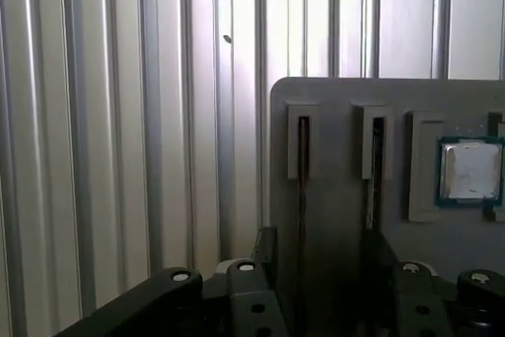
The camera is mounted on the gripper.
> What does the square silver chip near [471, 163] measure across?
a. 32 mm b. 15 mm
a.
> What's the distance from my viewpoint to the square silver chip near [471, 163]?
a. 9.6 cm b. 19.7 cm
b.
